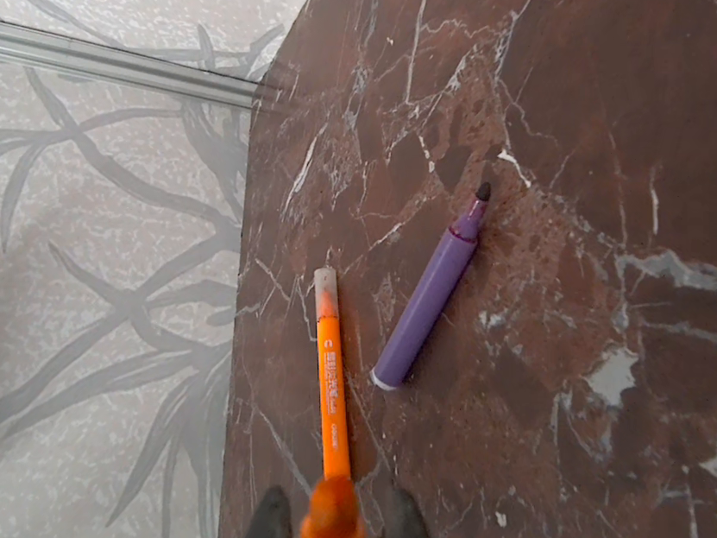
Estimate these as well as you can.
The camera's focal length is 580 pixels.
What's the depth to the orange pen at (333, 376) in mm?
391 mm.

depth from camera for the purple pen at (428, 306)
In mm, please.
290 mm.

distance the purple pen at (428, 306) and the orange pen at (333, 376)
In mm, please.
122 mm.

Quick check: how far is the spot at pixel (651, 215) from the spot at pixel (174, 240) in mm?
651 mm.

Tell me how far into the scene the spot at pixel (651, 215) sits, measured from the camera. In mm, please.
190 mm.

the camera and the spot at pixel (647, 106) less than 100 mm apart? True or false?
False.

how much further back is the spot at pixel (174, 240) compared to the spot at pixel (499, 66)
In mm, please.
480 mm.

